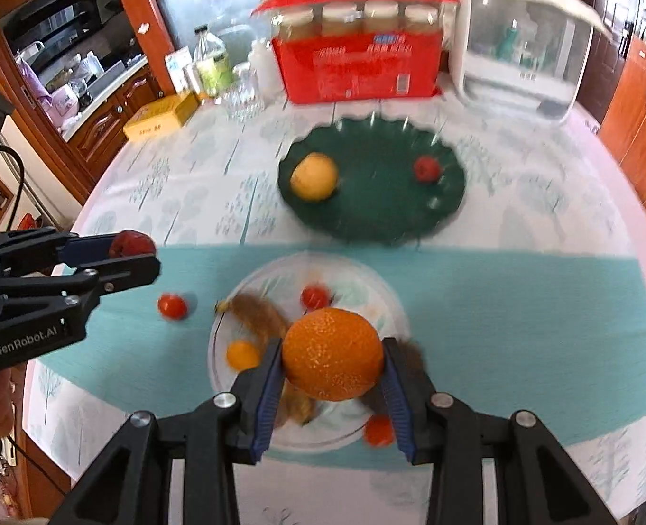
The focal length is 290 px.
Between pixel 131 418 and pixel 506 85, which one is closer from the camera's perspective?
pixel 131 418

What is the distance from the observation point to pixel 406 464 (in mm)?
201

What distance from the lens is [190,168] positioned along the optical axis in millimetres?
450

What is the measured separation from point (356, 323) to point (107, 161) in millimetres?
1672

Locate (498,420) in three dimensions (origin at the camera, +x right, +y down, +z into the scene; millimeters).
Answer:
(53, 48, 66)

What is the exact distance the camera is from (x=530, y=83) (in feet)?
1.10

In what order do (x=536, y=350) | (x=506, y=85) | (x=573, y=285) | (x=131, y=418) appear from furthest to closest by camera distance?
(x=506, y=85) > (x=573, y=285) > (x=536, y=350) > (x=131, y=418)

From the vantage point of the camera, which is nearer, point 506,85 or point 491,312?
point 491,312

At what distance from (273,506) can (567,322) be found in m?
0.36

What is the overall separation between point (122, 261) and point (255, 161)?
334mm

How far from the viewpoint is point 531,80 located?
329 millimetres

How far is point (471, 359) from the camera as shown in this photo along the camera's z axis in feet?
0.78

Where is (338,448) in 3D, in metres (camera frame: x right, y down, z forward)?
(0.012, 0.164, 0.218)

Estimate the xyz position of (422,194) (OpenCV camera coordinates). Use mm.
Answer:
(122, -85, 337)

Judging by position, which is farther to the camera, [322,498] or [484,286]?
[484,286]

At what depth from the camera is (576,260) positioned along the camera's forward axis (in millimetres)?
264

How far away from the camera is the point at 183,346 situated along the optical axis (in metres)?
0.29

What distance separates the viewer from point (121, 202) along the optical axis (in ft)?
1.46

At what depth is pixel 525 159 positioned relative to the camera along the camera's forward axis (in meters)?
0.36

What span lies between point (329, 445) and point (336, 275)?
0.17 metres

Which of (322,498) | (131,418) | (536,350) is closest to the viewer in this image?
(131,418)

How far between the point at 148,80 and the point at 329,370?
207.1 cm

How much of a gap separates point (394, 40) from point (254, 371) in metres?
0.49
